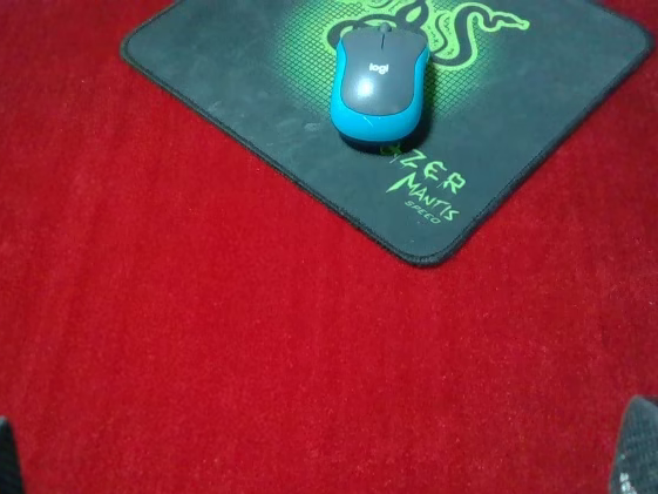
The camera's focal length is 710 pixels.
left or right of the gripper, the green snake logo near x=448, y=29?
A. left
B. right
B.
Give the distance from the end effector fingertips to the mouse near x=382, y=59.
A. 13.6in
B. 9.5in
A.
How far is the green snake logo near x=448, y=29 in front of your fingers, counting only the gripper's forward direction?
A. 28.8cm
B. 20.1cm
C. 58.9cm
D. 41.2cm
D.
